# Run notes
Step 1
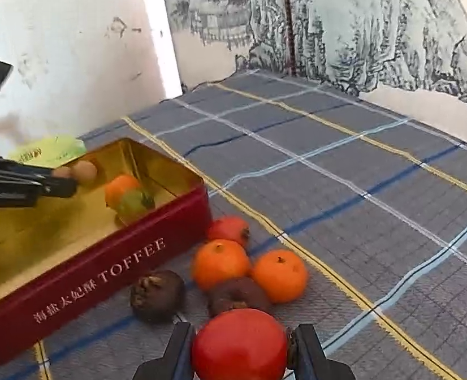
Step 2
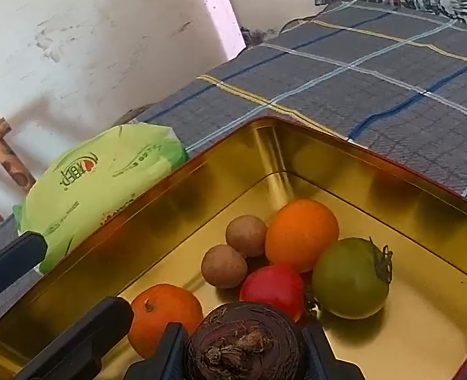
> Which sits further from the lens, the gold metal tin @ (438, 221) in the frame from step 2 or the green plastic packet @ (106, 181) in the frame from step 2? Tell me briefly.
I'd go with the green plastic packet.
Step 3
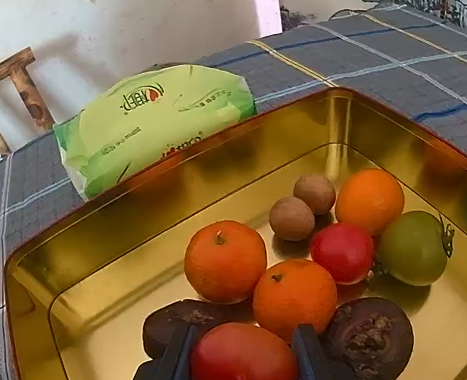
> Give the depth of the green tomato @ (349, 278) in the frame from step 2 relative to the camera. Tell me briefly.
Depth: 140 mm.
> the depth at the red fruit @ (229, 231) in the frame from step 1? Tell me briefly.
Depth: 271 mm.
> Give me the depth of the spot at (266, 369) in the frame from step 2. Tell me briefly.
The spot at (266, 369) in the frame from step 2 sits about 92 mm away.
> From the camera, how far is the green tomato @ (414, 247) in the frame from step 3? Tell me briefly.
About 147 mm.
